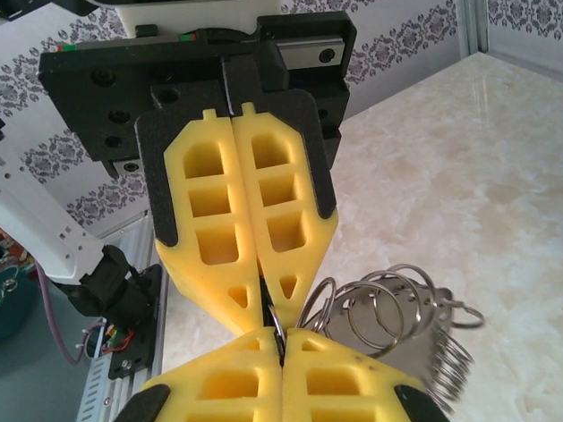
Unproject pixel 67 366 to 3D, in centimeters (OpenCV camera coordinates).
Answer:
(-34.3, 24.9, 55.7)

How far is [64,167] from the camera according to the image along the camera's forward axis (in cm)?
72.4

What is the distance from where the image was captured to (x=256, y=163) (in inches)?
4.21

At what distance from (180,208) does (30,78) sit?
715mm

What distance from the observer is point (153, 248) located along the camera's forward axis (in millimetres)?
693

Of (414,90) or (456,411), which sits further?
(414,90)

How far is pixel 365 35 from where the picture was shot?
68.7 cm

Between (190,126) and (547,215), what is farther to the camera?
(547,215)

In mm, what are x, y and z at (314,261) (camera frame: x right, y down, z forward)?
(9, 14, 98)

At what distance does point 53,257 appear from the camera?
0.430m

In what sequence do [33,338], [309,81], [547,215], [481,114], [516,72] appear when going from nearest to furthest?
1. [309,81]
2. [547,215]
3. [481,114]
4. [516,72]
5. [33,338]

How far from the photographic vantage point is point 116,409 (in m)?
0.455

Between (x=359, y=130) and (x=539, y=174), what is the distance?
1.045ft

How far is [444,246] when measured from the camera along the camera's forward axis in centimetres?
42.4

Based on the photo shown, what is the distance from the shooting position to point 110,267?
0.495 meters

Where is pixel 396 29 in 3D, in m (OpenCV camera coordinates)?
(0.228, -0.358, 0.693)

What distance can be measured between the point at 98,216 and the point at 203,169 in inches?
31.64

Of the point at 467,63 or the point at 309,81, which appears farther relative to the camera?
the point at 467,63

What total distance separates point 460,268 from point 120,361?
47.4 cm

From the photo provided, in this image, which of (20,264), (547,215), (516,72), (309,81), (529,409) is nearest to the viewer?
(309,81)

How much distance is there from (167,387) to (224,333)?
1.424 ft

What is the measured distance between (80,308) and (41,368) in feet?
0.655

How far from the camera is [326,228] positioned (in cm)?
10.0
